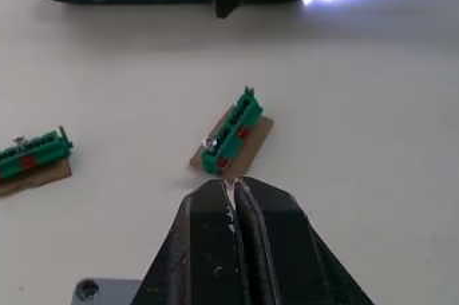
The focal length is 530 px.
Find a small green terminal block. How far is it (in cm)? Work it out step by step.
Position in the image: (222, 146)
Endpoints: (205, 169), (256, 100)
Size in pixels = √((256 - 205)² + (169 - 100)²) = 86 px
Actual size ≈ 4.5 cm
Depth = focal length × actual size / size in pixels = 530 × 4.5 / 86 = 27.7 cm
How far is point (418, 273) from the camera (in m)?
0.221
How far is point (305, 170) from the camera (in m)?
0.261
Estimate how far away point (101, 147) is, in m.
0.289
